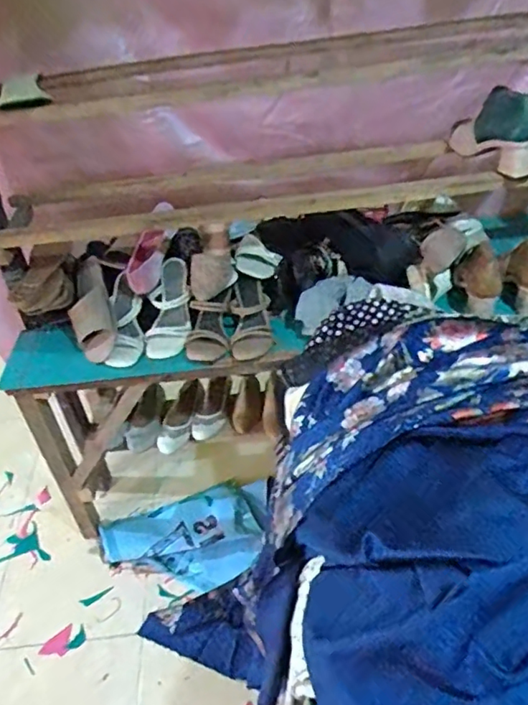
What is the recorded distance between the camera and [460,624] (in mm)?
532

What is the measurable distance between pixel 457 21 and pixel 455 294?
1.607 ft

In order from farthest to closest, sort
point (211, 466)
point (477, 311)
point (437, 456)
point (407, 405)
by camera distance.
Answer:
point (211, 466) > point (477, 311) > point (407, 405) > point (437, 456)

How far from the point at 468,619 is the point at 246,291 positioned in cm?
77.3

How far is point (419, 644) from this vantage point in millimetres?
535

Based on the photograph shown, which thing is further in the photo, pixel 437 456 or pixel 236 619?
pixel 236 619

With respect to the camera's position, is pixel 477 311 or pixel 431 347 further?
pixel 477 311

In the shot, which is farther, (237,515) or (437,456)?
(237,515)

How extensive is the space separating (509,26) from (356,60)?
0.921 ft

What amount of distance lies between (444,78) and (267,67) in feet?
1.148

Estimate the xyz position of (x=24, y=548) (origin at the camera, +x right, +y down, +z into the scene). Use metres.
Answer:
(-0.665, 0.545, 1.469)

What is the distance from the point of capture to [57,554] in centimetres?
145.0

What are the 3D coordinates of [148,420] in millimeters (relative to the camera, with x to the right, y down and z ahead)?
(-313, 186, 1472)

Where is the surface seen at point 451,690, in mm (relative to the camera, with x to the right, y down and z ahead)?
(190, 341, 523)

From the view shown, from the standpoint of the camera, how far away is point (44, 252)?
1.198 meters

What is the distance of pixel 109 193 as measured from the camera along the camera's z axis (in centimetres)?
121.9

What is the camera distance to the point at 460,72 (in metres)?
1.117

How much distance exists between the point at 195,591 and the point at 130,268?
0.790 meters

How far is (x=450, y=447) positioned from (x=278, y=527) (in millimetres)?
324

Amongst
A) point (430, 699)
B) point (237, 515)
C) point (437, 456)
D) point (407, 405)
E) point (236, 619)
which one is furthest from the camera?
point (237, 515)

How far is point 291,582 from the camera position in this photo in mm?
853

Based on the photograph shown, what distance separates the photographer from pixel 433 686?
0.525 m

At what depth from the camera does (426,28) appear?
1071 mm
